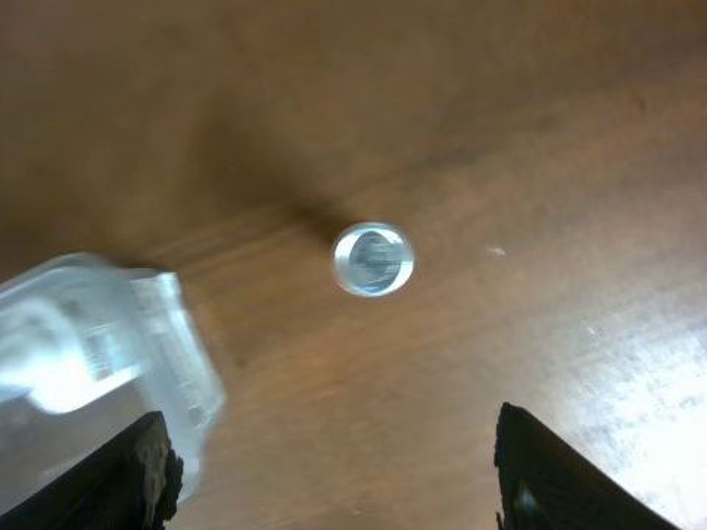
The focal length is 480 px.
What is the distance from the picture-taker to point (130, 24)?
1.008 ft

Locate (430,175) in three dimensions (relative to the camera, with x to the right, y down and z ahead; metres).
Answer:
(0.049, -0.057, 0.310)

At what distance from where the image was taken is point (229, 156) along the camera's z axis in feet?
1.021

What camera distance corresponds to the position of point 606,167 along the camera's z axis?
1.010 ft

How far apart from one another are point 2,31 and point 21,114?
5.8cm

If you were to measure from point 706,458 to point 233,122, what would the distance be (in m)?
0.371

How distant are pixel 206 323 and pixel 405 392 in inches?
5.55

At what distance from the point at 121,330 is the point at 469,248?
0.690 ft

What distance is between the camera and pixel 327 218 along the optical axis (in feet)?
1.026

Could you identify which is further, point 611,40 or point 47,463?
point 47,463

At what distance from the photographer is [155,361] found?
0.802 ft

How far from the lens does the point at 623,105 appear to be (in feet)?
1.002

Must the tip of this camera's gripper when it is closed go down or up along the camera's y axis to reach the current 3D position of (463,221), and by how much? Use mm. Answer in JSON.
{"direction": "up", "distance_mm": 62}

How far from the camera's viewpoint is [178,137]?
31.1 cm

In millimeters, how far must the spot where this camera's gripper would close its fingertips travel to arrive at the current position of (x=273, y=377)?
234

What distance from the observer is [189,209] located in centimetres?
31.4

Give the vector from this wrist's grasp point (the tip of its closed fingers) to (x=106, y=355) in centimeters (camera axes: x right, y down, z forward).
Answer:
(-12.7, 1.5, 15.7)

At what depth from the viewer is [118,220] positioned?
1.034 ft

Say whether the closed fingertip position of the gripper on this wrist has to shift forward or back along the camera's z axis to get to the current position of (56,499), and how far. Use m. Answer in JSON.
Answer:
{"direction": "back", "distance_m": 0.035}

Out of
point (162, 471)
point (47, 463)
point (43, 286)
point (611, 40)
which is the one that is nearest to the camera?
point (162, 471)

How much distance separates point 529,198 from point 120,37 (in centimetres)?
29.0

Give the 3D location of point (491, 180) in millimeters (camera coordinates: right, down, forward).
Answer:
(86, -54, 309)

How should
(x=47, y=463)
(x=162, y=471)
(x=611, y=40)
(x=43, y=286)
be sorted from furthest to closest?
(x=47, y=463)
(x=611, y=40)
(x=43, y=286)
(x=162, y=471)

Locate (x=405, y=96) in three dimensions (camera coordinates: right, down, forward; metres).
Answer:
(0.033, -0.107, 0.307)

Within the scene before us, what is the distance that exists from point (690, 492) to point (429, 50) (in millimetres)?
326

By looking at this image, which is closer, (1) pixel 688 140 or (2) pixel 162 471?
(2) pixel 162 471
